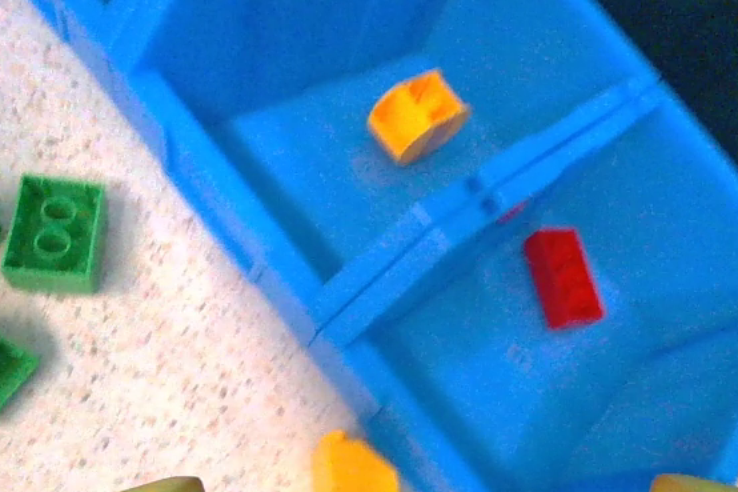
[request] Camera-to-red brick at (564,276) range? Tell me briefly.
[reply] 33.5 cm from the camera.
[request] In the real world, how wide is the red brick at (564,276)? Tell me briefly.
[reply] 3.6 cm
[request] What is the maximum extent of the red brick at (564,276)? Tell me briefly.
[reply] Looks like 6.6 cm.
